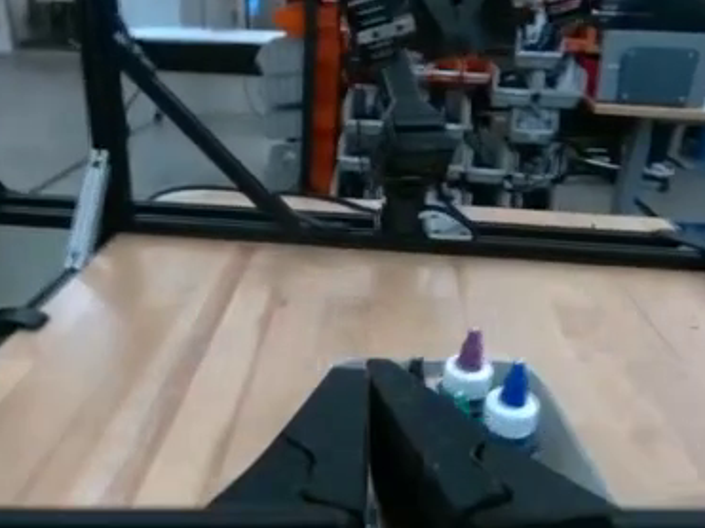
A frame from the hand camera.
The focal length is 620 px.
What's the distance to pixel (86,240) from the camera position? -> 68.1 cm
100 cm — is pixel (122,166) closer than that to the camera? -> yes
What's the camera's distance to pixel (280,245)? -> 75.4 cm
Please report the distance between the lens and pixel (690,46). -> 207.9 cm
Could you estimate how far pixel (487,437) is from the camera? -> 7.3 cm
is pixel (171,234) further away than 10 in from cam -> yes
